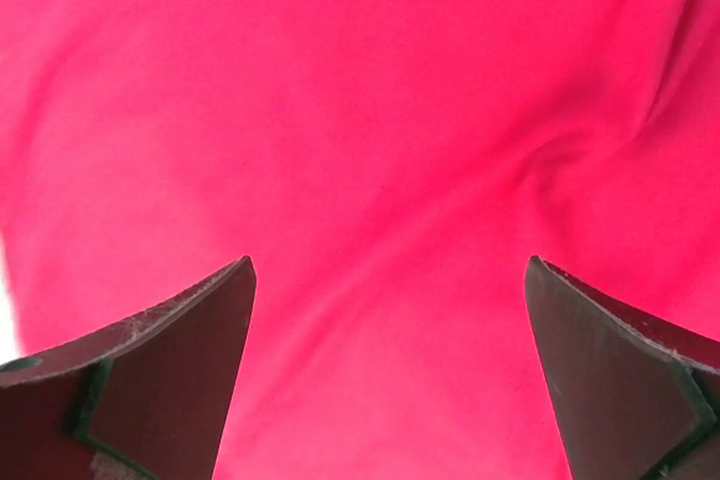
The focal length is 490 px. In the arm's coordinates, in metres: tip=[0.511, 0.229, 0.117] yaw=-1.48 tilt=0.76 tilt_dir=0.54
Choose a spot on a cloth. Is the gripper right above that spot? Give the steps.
Cloth: pixel (387, 103)
Going straight down, the gripper lands at: (465, 209)
Offset right in the image ≈ -0.040 m
Offset up in the image ≈ 0.051 m
Image right, in the arm's axes = (cos(yaw), sin(yaw)) = (cos(-1.48), sin(-1.48)) = (0.091, -0.996)
Image up, in the arm's axes = (-sin(yaw), cos(yaw)) = (0.996, 0.091)
Move = offset right × image right + offset up × image up = -0.040 × (0.091, -0.996) + 0.051 × (0.996, 0.091) = (0.047, 0.044) m
Target = tip + move = (0.511, 0.229) + (0.047, 0.044) = (0.558, 0.273) m
Distance to move = √(0.047² + 0.044²) = 0.064 m
Lined up (within 0.02 m)? 0.064 ≥ 0.02, so no
